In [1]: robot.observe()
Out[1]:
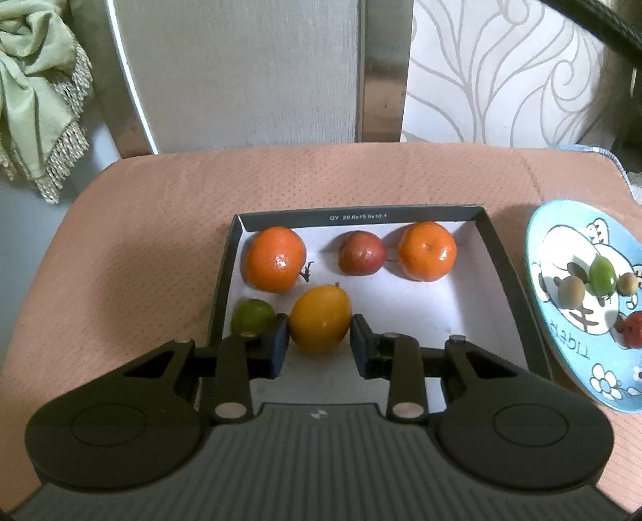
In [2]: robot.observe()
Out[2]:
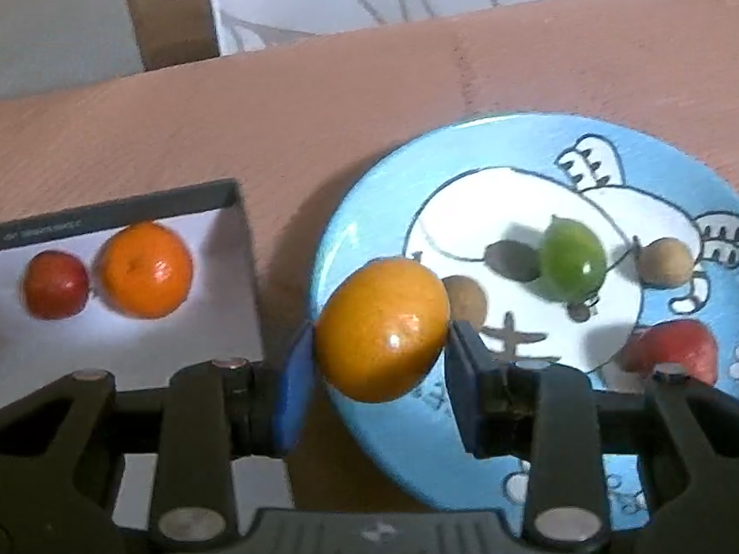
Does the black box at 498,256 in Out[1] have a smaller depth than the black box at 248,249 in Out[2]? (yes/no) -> Yes
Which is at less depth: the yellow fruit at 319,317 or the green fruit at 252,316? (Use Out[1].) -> The yellow fruit
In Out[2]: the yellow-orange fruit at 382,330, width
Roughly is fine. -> 28 mm
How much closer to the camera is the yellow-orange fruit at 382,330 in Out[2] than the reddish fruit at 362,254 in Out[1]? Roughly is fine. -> 51 mm
